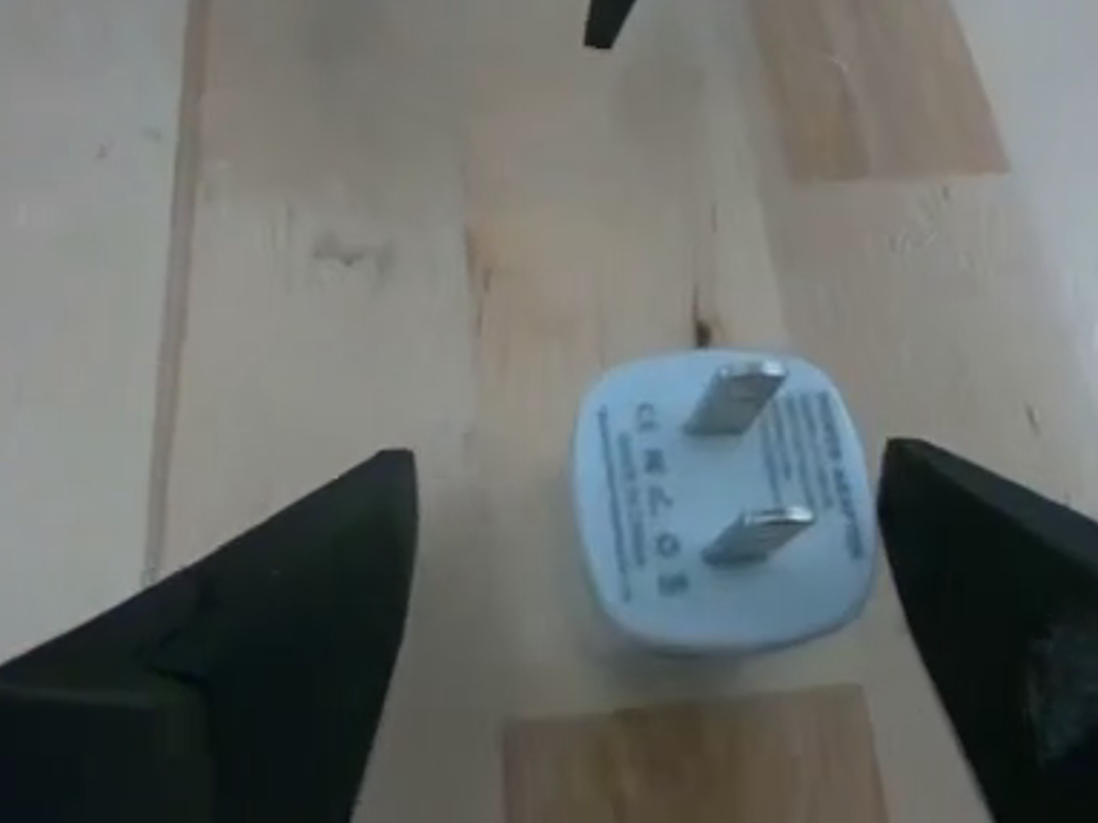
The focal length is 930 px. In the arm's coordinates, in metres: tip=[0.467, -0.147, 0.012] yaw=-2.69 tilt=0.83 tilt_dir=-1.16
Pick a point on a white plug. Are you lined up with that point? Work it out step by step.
White plug: at (723, 494)
Where the gripper would land, going straight down: (660, 478)
Offset right in the image ≈ 0.003 m
Offset up in the image ≈ -0.007 m
Image right, in the arm's axes = (cos(yaw), sin(yaw)) = (cos(-2.69), sin(-2.69)) = (-0.900, -0.436)
Image up, in the arm's axes = (-sin(yaw), cos(yaw)) = (0.436, -0.900)
Move = offset right × image right + offset up × image up = 0.003 × (-0.900, -0.436) + (-0.007) × (0.436, -0.900) = (-0.006, 0.005) m
Target = tip + move = (0.467, -0.147) + (-0.006, 0.005) = (0.461, -0.142) m
Distance to move = √((-0.006)² + 0.005²) = 0.008 m
Lined up (within 0.02 m)? 0.008 < 0.02, so yes
